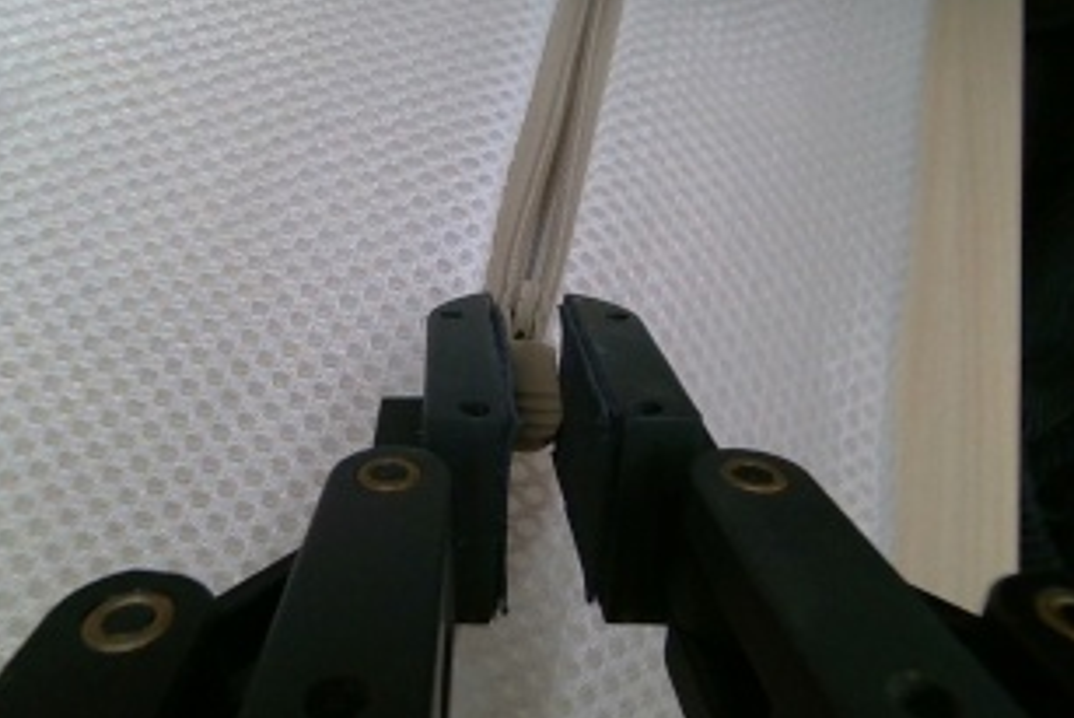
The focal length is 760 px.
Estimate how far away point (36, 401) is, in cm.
12.3
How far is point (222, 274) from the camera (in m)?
0.136
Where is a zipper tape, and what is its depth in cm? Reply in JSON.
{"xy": [568, 113], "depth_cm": 16.0}
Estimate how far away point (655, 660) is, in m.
0.128
